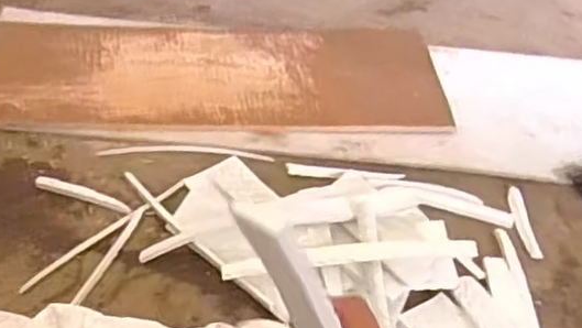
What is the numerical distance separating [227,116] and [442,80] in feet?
1.129

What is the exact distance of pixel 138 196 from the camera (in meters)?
0.900

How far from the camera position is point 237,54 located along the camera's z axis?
1071 millimetres

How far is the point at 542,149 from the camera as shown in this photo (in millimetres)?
1013

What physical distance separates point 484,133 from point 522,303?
0.828 ft

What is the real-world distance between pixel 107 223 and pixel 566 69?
2.437ft

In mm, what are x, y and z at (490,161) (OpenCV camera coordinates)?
(258, -1, 991)

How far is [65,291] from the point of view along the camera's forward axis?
2.632ft

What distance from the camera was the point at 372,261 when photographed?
0.824m

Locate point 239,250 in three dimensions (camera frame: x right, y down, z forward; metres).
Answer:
(-0.064, 0.105, 0.848)

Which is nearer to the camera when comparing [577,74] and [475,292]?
[475,292]

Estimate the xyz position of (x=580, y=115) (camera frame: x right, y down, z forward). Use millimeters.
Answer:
(413, -68, 1114)

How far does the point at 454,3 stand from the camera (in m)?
1.185

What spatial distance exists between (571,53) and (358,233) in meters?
0.555

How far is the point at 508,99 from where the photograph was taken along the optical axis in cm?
108.9

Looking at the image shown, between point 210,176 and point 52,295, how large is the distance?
25.9 cm

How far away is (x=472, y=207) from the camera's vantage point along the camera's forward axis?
0.964m

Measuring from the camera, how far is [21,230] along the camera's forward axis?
856 mm

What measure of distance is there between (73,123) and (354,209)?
1.315ft
